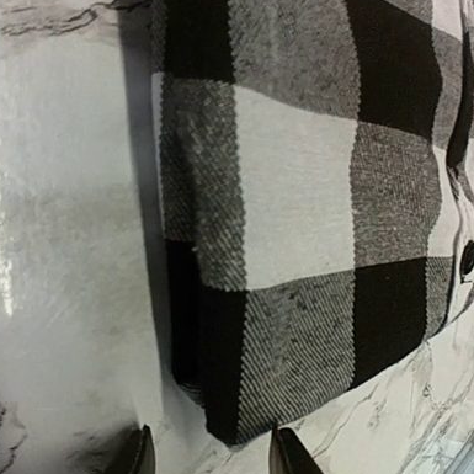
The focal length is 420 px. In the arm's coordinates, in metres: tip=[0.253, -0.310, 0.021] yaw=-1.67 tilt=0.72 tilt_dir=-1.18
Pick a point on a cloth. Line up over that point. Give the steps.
Cloth: pixel (339, 83)
Where the gripper would land: (181, 425)
Error right in the image ~ 0.029 m
Error up in the image ~ 0.086 m
Image right, in the arm's axes = (cos(yaw), sin(yaw)) = (cos(-1.67), sin(-1.67)) = (-0.099, -0.995)
Image up, in the arm's axes = (-sin(yaw), cos(yaw)) = (0.995, -0.099)
Move = error right * image right + error up * image up = 0.029 * (-0.099, -0.995) + 0.086 * (0.995, -0.099) = (0.083, -0.037) m
Target = tip + move = (0.253, -0.310) + (0.083, -0.037) = (0.336, -0.347) m
Length of the move = sqrt(0.083**2 + (-0.037)**2) = 0.091 m
Lined up to begin with (within 0.02 m)? 0.091 >= 0.02, so no
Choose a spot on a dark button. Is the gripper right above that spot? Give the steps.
Dark button: pixel (469, 255)
Where the gripper would land: (181, 425)
Error right in the image ~ 0.110 m
Error up in the image ~ 0.037 m
Image right, in the arm's axes = (cos(yaw), sin(yaw)) = (cos(-1.67), sin(-1.67)) = (-0.099, -0.995)
Image up, in the arm's axes = (-sin(yaw), cos(yaw)) = (0.995, -0.099)
Move = error right * image right + error up * image up = 0.110 * (-0.099, -0.995) + 0.037 * (0.995, -0.099) = (0.026, -0.113) m
Target = tip + move = (0.253, -0.310) + (0.026, -0.113) = (0.279, -0.423) m
Length of the move = sqrt(0.026**2 + (-0.113)**2) = 0.116 m
Lined up (within 0.02 m)? 0.116 >= 0.02, so no
